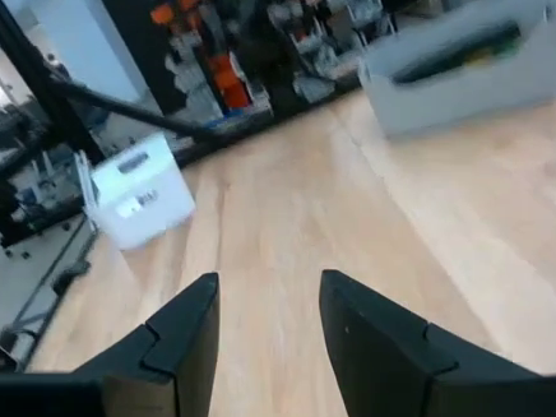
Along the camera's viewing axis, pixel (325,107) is 70 centimetres out.
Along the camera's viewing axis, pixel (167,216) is 55 centimetres out.
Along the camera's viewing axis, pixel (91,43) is 450 centimetres out.
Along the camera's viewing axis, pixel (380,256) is 35 centimetres out.
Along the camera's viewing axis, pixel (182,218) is 56 centimetres out.
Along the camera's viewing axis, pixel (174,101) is 407 centimetres out.
